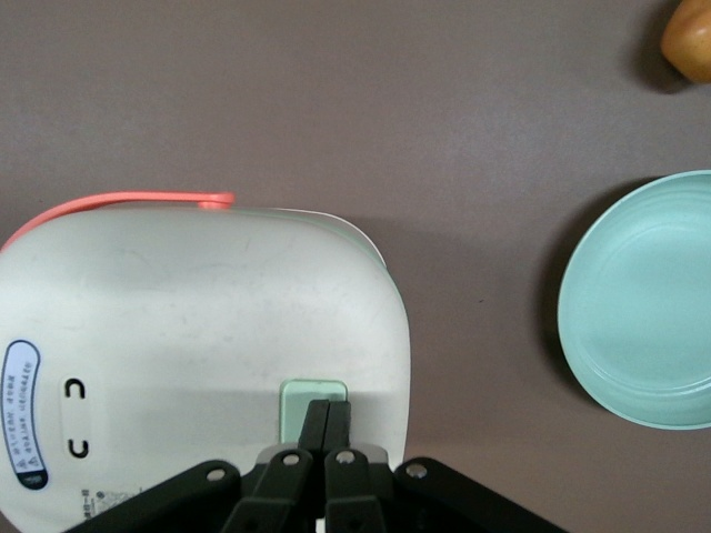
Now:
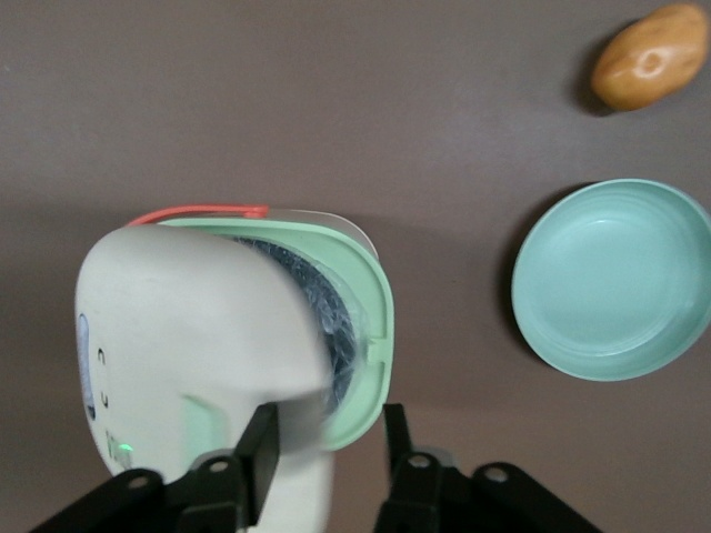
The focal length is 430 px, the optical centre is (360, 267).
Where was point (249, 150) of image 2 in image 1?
[227, 136]
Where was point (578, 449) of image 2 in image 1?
[636, 512]
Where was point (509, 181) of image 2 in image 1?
[551, 175]
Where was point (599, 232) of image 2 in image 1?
[666, 240]
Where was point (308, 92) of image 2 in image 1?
[300, 64]
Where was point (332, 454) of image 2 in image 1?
hidden
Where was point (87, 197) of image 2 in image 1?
[29, 193]
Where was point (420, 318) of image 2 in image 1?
[438, 346]
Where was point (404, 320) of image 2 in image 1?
[419, 348]
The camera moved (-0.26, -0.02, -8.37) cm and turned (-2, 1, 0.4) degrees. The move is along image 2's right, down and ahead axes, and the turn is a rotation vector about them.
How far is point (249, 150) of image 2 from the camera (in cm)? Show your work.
Same point in image 1: (227, 136)
Lens distortion: small
With the camera's turn undone = (227, 136) rotated by (2, -1, -0.4) degrees = (216, 120)
Parallax in x = 216 - 249 = -33 px
Pixels from centre = 216 - 360 = -144 px
Depth = (focal length * move right - pixels from centre * move ahead) / parallax = (430 * (-0.26) - (-144) * (-8.37)) / (-33) = (-111.8 - 1205.28) / (-33) = -1317.08 / (-33) = 39.9 cm
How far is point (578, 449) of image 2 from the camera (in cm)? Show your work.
Same point in image 1: (636, 512)
Lens distortion: small
With the camera's turn undone = (636, 512) rotated by (2, -1, -0.4) degrees = (622, 488)
Parallax in x = 622 - 578 = 44 px
Pixels from centre = 622 - 360 = 262 px
Depth = (focal length * move right - pixels from centre * move ahead) / parallax = (430 * (-0.26) - 262 * (-8.37)) / 44 = (-111.8 - (-2192.94)) / 44 = 2081.14 / 44 = 47.3 cm
